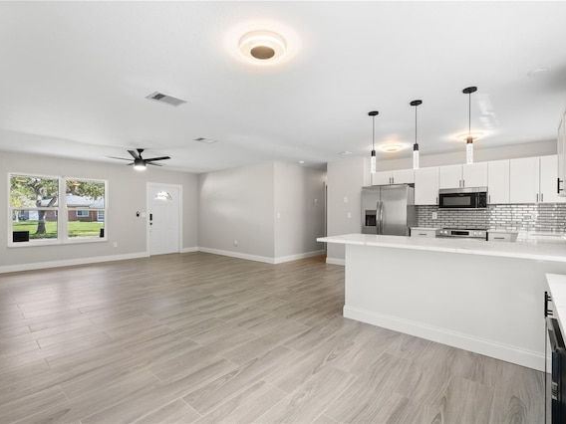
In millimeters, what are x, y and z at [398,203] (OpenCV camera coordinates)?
(2267, -166, 5895)

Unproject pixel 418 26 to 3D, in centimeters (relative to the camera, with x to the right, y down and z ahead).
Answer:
(89, -123, 198)

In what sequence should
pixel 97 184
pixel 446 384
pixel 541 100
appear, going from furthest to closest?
pixel 97 184 > pixel 541 100 > pixel 446 384

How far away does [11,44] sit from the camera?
2.16 meters

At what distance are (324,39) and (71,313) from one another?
4.17m

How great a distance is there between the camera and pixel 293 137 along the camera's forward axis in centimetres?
489

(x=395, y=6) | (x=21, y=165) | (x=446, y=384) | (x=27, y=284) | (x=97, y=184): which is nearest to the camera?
(x=395, y=6)

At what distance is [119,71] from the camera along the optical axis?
8.48 feet

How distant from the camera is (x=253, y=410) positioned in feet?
6.31

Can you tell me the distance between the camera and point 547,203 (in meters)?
5.02

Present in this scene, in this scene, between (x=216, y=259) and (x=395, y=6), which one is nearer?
(x=395, y=6)

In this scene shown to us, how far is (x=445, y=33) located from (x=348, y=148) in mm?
3617

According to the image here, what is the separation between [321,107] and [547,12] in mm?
2034

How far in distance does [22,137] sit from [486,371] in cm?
687

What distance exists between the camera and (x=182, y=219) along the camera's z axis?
8953 millimetres

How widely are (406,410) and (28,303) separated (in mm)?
4803

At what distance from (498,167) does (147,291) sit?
6.23 m

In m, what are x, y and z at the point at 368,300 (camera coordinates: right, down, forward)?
(0.97, 1.01, 3.41)

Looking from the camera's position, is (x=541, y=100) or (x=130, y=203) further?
(x=130, y=203)

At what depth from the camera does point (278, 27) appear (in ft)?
6.51

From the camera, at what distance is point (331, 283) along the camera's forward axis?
5212mm

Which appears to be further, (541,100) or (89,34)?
(541,100)

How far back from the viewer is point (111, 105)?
339 centimetres
